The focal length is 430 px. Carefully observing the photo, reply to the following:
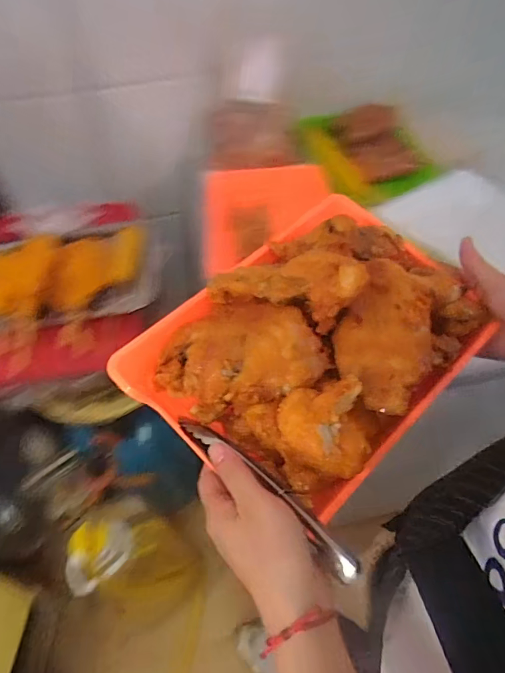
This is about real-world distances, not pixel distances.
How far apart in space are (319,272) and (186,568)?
1.151 m

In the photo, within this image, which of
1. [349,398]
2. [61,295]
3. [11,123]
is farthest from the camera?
[11,123]

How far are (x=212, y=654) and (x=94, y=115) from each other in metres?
1.301

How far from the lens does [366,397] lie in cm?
31.7

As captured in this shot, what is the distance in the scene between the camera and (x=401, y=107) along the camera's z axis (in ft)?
2.985

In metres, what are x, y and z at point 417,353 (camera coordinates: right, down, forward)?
(0.125, 0.013, 0.325)

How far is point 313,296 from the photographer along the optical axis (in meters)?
0.324

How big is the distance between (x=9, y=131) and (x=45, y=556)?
39.53 inches

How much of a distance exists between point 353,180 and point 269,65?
282mm

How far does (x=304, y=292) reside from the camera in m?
0.326

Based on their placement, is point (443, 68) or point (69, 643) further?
point (69, 643)

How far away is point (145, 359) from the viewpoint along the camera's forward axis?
0.368 metres

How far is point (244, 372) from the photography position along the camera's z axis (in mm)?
328

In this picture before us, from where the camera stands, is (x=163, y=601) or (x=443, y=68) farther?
(x=163, y=601)

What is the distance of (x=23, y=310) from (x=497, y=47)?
101.3 cm

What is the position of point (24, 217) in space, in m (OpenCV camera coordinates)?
(-0.388, -0.203, 0.732)

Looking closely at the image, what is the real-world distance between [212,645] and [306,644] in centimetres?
109.9

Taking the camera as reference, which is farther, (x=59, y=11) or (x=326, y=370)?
(x=59, y=11)

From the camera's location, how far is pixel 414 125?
37.02 inches

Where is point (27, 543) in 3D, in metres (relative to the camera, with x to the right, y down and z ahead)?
(-0.592, 0.543, 1.130)

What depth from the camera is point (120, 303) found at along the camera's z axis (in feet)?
2.153

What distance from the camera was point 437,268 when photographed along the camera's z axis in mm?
414

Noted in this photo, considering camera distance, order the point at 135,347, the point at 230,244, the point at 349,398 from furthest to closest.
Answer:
the point at 230,244
the point at 135,347
the point at 349,398
